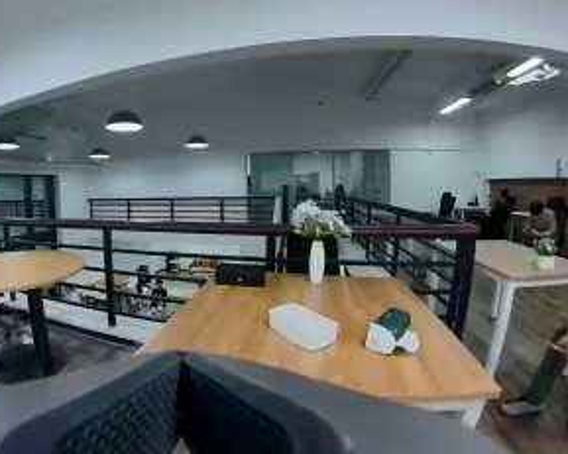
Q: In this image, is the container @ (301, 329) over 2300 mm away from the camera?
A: no
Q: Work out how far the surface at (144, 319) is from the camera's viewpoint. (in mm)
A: around 2143 mm
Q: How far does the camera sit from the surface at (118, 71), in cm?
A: around 182.0 cm
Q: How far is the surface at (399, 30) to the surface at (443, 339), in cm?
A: around 171.9 cm
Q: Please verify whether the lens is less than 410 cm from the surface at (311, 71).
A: no
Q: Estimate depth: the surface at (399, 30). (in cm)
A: around 169.0 cm
